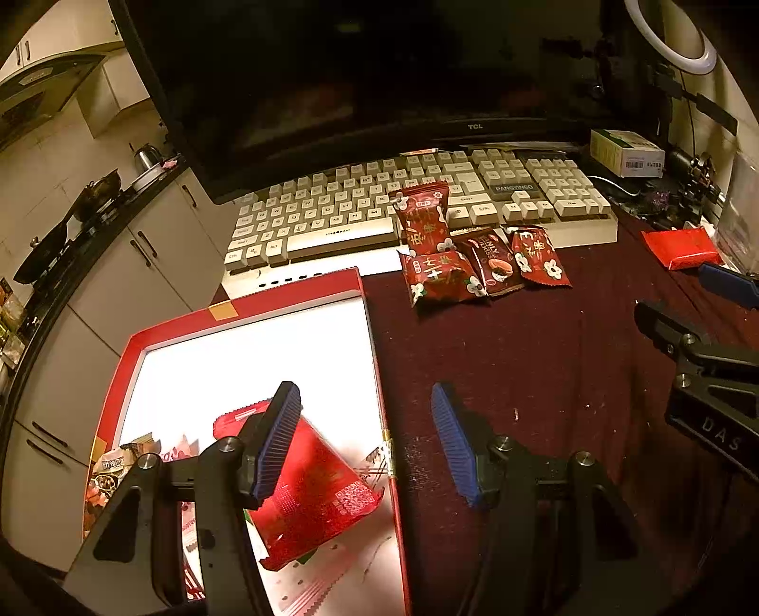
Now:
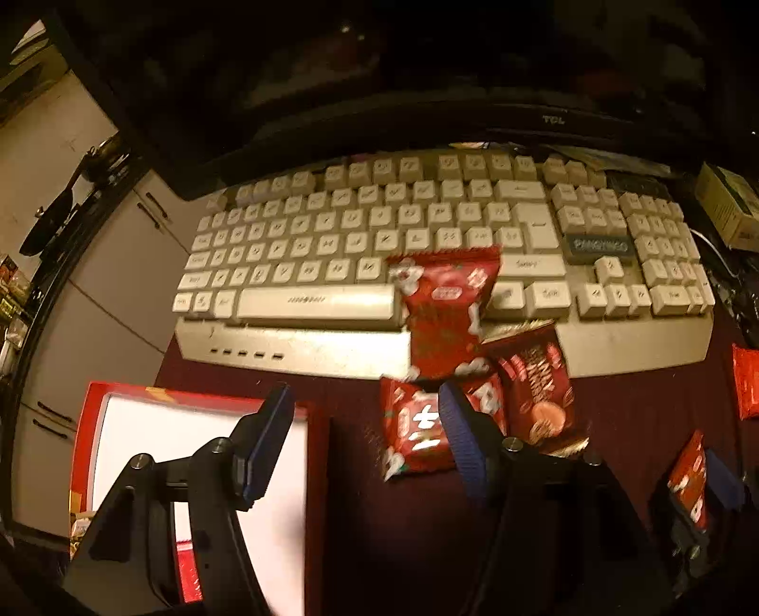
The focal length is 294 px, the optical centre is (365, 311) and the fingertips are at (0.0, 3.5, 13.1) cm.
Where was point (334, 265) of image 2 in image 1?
[352, 214]
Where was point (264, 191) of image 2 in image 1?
[292, 186]
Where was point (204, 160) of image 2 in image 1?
[227, 174]
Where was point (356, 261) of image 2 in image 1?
[365, 211]
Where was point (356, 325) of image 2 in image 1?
[371, 242]
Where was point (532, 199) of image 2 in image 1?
[465, 170]
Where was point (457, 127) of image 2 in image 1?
[412, 140]
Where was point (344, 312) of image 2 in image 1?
[363, 234]
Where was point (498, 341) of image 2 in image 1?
[458, 235]
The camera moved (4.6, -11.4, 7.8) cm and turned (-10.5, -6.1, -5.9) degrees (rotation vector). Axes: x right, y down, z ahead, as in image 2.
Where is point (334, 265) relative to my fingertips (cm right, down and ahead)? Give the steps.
In image 1: (352, 214)
Lens distortion: small
Without the rotation = (352, 214) rotated by (10.5, 6.1, 5.9) degrees = (397, 150)
Disparity in y = 150 − 265 = -115 px
Pixels from centre = 150 − 311 = -161 px
Depth = (focal length × move down − pixels from centre × move ahead) / disparity = (294 × (-11.4) − (-161) × 7.8) / (-115) = (-3351.6 − (-1255.8)) / (-115) = -2095.8 / (-115) = 18.2 cm
Right of the camera = (x − centre x) × depth / focal length = (334 − 365) × 18.2 / 294 = -1.9 cm
Down from the camera = (y − centre y) × depth / focal length = (265 − 311) × 18.2 / 294 = -2.8 cm
From the fingertips = (right, down, depth) − fingertips = (-1.9, -2.8, 18.2) − (0.0, 3.5, 13.1) = (-1.9, -6.3, 5.1) cm
Between the fingers? no
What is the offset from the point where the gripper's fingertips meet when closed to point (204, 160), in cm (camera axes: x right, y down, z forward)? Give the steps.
In image 1: (227, 174)
Lens distortion: too large to triangulate
Depth ≈ 21.0 cm
Right of the camera ≈ -14.6 cm
Down from the camera ≈ -13.7 cm
From the fingertips = (right, down, depth) − fingertips = (-14.6, -13.7, 21.0) − (0.0, 3.5, 13.1) = (-14.6, -17.2, 7.9) cm
Between the fingers? no
